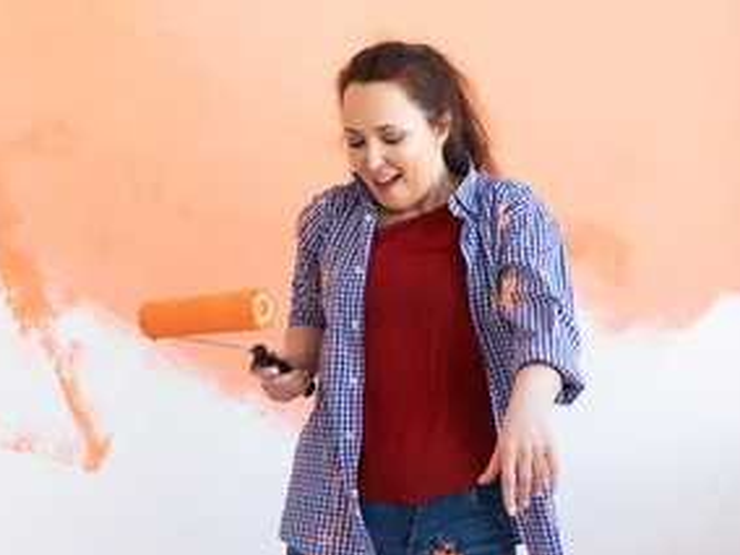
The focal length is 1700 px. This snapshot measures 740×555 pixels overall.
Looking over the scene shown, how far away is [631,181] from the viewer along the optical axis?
280 cm

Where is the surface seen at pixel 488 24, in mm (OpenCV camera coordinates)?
(192, -410, 2753)

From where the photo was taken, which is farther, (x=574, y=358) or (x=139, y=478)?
(x=139, y=478)

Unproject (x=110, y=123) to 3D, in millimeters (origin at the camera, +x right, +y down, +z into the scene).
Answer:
(-407, -241, 2658)

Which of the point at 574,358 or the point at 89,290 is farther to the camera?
the point at 89,290

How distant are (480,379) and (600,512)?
0.77m

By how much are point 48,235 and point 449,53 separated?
27.7 inches

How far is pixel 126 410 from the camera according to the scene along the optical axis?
8.73ft

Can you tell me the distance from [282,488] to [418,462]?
2.26 ft

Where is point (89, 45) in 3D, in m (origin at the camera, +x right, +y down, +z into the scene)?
(-0.44, -0.36, 2.65)

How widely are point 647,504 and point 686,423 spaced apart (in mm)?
146

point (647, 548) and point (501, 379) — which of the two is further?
point (647, 548)

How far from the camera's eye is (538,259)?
2065 millimetres

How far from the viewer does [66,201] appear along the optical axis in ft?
8.68

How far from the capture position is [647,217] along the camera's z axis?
281 centimetres

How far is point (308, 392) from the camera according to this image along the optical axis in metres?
2.23

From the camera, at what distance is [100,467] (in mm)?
2658

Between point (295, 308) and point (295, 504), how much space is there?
27 centimetres

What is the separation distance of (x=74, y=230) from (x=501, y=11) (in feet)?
2.53

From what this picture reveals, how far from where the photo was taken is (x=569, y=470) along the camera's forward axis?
278 centimetres

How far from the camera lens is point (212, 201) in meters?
2.69
